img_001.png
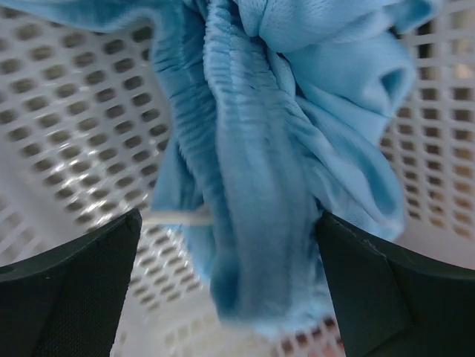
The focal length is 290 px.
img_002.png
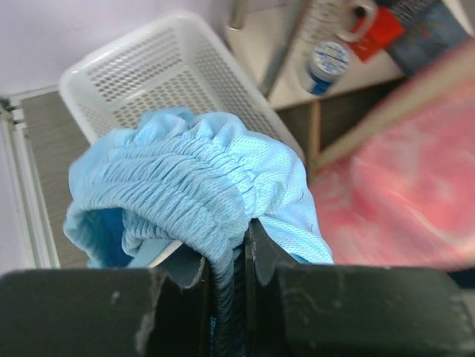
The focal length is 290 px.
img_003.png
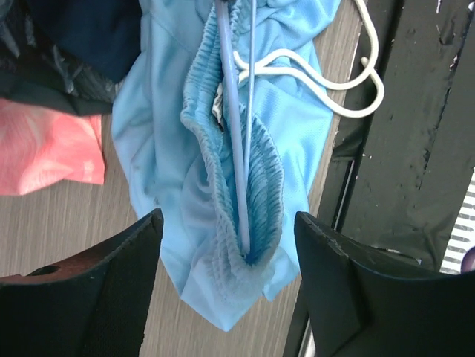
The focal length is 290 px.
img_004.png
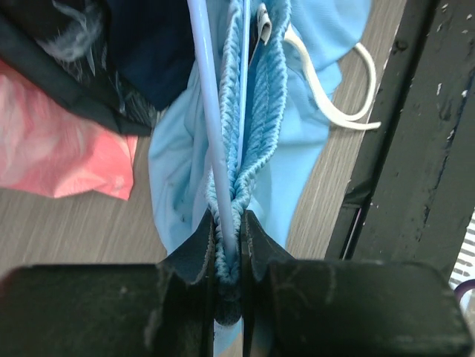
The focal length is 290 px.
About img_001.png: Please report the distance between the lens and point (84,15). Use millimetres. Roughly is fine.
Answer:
From the lens, point (84,15) is about 135 mm away.
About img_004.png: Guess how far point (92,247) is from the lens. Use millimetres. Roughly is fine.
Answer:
Seen from the camera, point (92,247) lies at a depth of 315 mm.
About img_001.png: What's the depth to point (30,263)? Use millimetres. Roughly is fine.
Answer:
The range from the camera to point (30,263) is 80 mm.
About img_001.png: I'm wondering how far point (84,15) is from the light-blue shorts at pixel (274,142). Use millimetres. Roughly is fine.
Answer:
The distance of the light-blue shorts at pixel (274,142) from point (84,15) is about 107 mm.
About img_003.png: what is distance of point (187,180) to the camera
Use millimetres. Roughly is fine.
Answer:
Looking through the camera, point (187,180) is about 247 mm away.
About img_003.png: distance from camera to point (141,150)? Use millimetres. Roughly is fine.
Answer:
Along the camera's viewing axis, point (141,150) is 246 mm out.
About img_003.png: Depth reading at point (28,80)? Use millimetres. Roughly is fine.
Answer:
In camera coordinates, point (28,80) has a depth of 217 mm.
